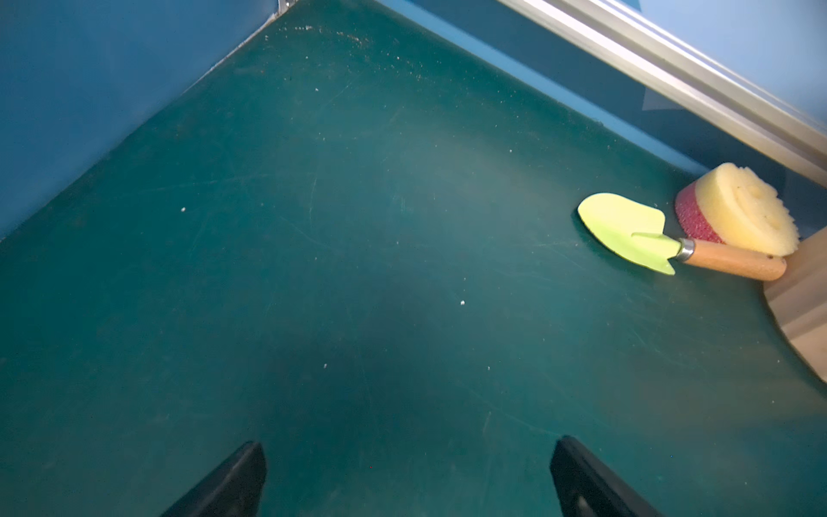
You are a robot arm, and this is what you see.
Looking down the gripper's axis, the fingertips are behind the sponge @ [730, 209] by 0.20 metres.
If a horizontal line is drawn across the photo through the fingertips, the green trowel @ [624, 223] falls above it.
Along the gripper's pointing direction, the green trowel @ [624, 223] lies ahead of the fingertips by 0.20 metres.
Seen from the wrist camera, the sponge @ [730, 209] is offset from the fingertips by 0.30 metres right.
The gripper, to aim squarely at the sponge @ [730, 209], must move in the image up.
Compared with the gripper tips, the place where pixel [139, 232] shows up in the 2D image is higher.
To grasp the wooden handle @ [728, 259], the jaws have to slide right.
